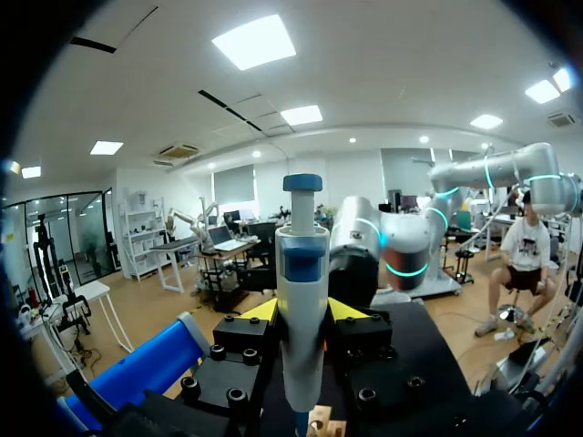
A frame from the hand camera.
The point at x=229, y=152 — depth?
about 390 cm

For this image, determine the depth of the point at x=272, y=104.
about 232 cm

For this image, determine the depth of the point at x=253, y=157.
about 483 cm

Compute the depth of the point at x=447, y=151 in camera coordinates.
about 433 cm

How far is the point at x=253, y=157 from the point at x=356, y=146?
about 272 cm

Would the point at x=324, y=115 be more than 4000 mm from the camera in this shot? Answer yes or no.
no

